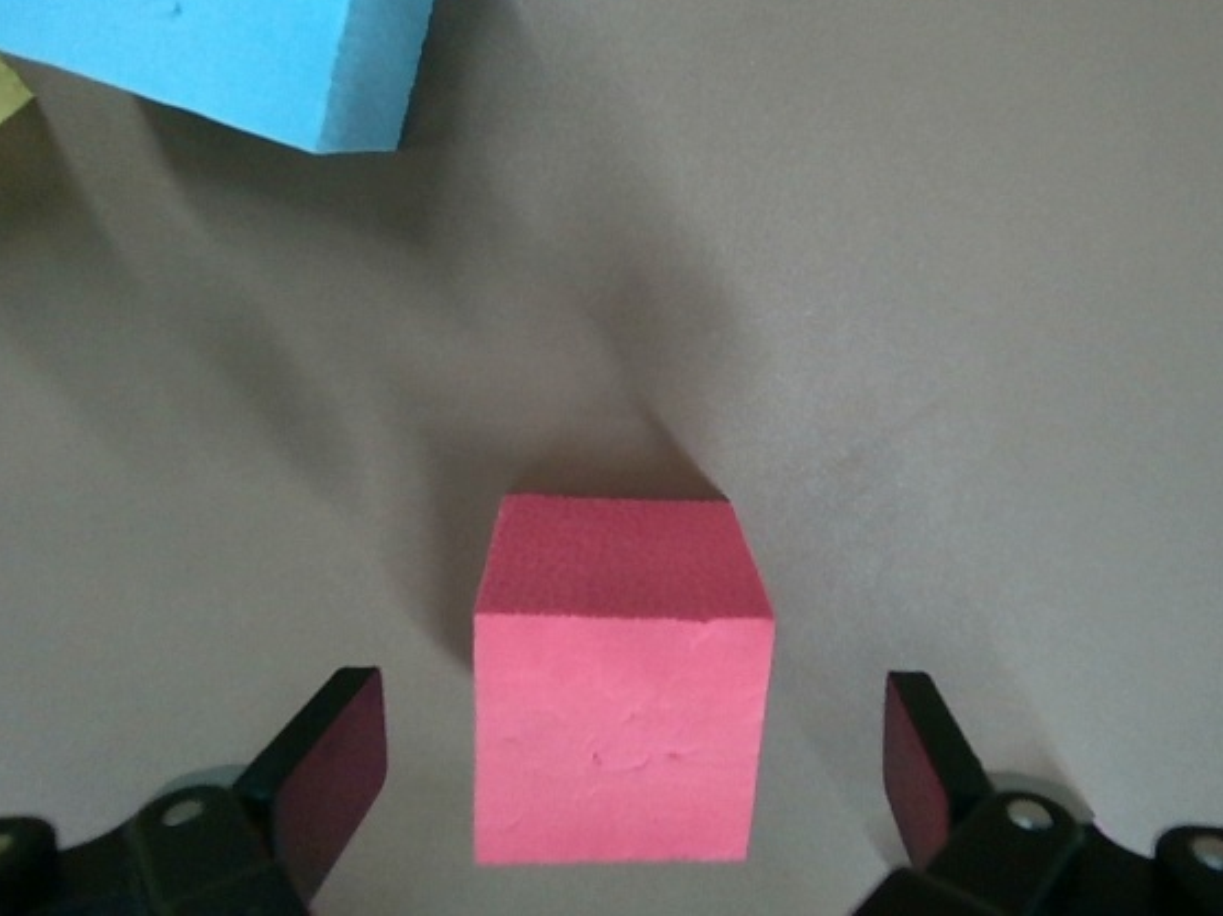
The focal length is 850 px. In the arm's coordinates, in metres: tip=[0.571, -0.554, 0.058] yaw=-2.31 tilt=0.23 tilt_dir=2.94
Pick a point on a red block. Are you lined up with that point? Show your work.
Red block: pixel (620, 706)
Where the gripper would land: (634, 720)
Gap right in the image ~ -0.002 m
Gap up in the image ~ 0.009 m
Image right, in the arm's axes = (cos(yaw), sin(yaw)) = (cos(-2.31), sin(-2.31)) = (-0.674, -0.739)
Image up, in the arm's axes = (-sin(yaw), cos(yaw)) = (0.739, -0.674)
Move = gap right * image right + gap up * image up = -0.002 * (-0.674, -0.739) + 0.009 * (0.739, -0.674) = (0.008, -0.005) m
Target = tip + move = (0.571, -0.554) + (0.008, -0.005) = (0.579, -0.559) m
Length of the move = sqrt(0.008**2 + (-0.005)**2) = 0.009 m
Lined up (within 0.02 m)? 0.009 < 0.02, so yes
